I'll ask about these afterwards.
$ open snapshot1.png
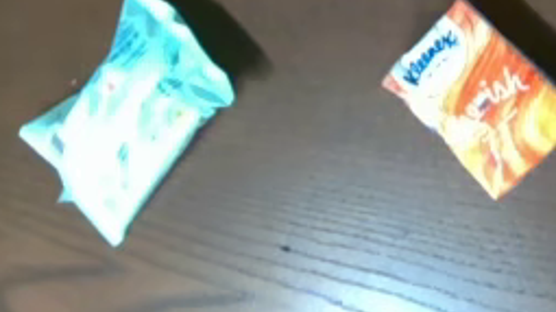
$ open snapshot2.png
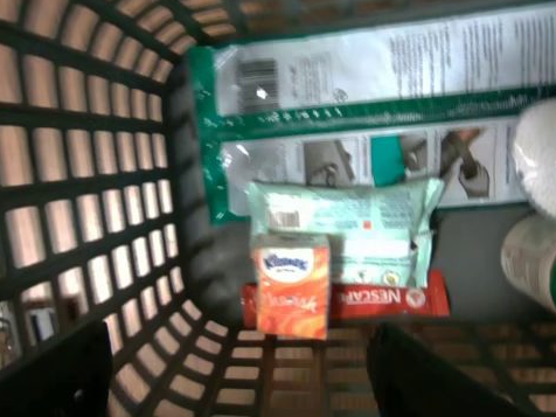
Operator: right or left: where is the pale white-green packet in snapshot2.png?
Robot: Right.
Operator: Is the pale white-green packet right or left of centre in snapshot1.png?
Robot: Left.
